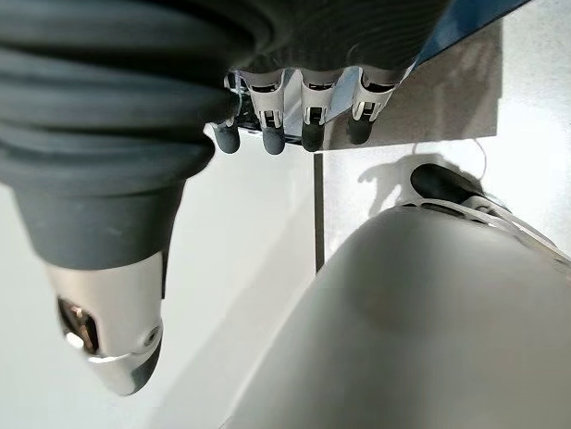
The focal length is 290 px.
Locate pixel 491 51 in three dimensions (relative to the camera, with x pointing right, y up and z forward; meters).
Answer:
(0.391, 0.308, 0.583)

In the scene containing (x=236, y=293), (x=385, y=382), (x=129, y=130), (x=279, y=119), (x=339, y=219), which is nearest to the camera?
(x=129, y=130)

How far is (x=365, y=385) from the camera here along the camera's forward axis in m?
0.107

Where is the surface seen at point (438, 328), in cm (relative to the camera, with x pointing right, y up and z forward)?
(6.6, -4.9, 12.7)

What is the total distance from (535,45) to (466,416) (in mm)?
701

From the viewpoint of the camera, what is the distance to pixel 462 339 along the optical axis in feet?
0.407

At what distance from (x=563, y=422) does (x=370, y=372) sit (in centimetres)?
6.6

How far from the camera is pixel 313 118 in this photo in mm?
181

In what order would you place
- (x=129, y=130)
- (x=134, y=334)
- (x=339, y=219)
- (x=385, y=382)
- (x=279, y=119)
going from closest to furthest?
(x=129, y=130), (x=134, y=334), (x=385, y=382), (x=279, y=119), (x=339, y=219)

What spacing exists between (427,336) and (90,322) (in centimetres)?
12.2

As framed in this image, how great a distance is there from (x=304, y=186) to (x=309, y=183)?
2.3cm

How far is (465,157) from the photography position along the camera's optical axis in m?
0.611

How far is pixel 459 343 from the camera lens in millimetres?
122

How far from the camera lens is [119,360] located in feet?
0.237

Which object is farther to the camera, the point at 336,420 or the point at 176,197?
the point at 336,420

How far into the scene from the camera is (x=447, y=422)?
10.1cm

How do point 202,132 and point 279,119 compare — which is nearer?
point 202,132

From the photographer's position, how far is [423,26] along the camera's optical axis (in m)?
0.075

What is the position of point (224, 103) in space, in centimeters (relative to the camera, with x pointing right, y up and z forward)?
(-1.3, 2.3, 6.1)

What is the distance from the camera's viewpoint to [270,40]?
0.206 feet

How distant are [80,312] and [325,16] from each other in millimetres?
84

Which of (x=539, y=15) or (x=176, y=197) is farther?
(x=539, y=15)

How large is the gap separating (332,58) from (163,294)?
3.09 inches
